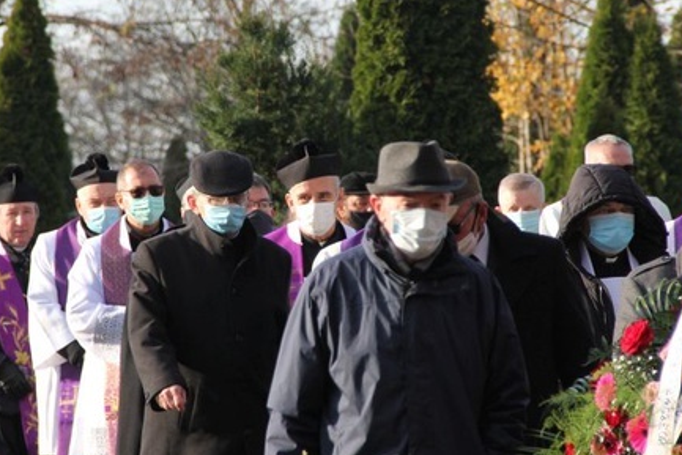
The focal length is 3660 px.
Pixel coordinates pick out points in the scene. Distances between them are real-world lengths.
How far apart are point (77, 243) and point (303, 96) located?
554 inches

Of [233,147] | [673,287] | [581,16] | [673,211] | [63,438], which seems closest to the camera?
[673,287]

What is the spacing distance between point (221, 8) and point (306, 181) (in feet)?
120

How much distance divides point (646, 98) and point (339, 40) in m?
11.6

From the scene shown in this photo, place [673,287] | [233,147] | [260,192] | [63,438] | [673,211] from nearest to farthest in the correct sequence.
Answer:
[673,287]
[63,438]
[260,192]
[233,147]
[673,211]

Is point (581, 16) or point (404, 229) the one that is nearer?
point (404, 229)

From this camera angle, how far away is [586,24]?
170 feet

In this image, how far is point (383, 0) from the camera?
37327 millimetres

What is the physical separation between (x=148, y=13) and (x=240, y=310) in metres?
45.9

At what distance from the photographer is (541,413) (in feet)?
44.1

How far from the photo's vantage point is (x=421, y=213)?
1125 cm

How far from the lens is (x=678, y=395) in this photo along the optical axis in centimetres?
998

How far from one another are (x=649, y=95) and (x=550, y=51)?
34.9 feet

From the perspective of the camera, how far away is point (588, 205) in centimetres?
1488

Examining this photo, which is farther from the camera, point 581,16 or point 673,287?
point 581,16

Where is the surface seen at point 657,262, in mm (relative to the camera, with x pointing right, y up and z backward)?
(1058, -116, -12254)

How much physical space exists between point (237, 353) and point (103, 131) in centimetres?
6488

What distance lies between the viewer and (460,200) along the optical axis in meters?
13.4

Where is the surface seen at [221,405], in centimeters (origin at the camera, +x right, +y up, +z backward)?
(-50, -74, -1516)

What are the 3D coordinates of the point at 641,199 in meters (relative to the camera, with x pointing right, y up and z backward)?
(1.24, 0.12, -15.07)

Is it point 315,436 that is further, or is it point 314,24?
point 314,24

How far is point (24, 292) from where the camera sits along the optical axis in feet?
64.8

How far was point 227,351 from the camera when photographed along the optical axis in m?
15.2
